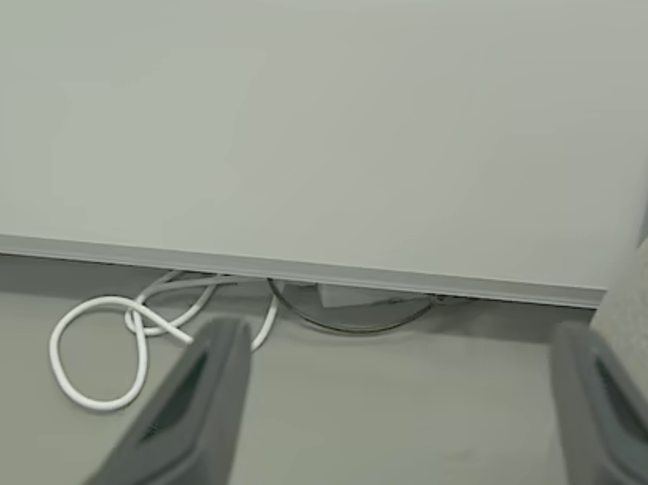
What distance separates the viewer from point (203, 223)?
0.680 meters

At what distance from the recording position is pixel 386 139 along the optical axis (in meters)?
0.603

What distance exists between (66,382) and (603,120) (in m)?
0.488

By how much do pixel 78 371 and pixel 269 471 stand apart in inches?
8.20

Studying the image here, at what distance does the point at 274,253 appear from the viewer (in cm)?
68.1

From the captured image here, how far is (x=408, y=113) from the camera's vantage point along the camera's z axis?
58.8 centimetres

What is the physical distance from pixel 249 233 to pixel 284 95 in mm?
132

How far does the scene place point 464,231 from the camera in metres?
0.632

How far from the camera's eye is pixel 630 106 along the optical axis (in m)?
0.550

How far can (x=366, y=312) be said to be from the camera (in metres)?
0.739

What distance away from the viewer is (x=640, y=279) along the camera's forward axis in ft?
0.917

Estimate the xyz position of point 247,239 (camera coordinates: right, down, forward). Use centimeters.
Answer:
(-6.7, -0.2, 68.0)

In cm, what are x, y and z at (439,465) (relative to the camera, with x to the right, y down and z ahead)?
(8.8, 17.3, 57.7)

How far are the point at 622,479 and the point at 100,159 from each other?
63.8 centimetres

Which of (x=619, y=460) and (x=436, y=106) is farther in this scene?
(x=436, y=106)

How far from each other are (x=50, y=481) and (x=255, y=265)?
0.789 ft

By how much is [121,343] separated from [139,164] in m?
0.169

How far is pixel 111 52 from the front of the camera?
0.614 m

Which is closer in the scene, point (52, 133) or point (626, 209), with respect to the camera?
point (626, 209)

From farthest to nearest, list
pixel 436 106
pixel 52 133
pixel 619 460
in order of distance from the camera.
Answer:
1. pixel 52 133
2. pixel 436 106
3. pixel 619 460

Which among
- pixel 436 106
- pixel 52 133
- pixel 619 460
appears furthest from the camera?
pixel 52 133

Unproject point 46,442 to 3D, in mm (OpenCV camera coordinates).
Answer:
(-219, 158, 615)
